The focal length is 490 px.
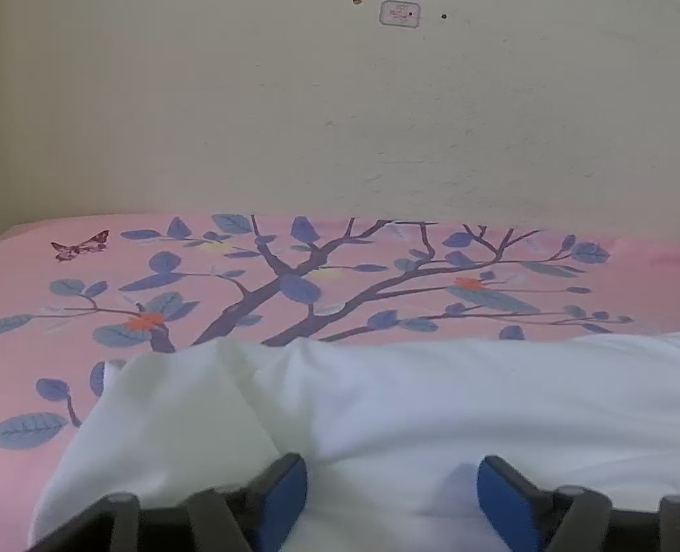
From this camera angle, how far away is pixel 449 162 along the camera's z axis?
440 millimetres

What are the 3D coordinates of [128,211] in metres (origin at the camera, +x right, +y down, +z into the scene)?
(-0.226, -0.075, 0.485)

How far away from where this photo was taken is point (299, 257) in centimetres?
40.3

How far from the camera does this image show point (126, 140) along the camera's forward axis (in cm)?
45.4

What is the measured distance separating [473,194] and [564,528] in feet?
1.337

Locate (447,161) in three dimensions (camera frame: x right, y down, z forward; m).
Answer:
(0.097, -0.109, 0.439)

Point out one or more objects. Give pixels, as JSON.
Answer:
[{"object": "white garment", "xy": [485, 402]}]

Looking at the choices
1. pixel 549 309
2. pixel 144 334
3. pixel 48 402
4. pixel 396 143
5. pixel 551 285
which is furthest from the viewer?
pixel 396 143

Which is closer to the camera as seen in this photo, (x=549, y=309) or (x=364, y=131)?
(x=549, y=309)

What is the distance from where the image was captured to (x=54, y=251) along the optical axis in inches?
15.36

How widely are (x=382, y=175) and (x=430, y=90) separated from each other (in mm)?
92

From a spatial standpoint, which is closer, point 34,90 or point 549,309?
point 549,309

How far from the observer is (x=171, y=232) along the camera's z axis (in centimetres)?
43.6

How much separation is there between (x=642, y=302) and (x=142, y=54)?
520mm

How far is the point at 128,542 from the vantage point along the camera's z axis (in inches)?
2.74

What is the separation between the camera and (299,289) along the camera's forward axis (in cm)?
34.7

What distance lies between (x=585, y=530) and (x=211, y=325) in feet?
0.839

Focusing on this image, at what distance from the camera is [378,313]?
31.9cm
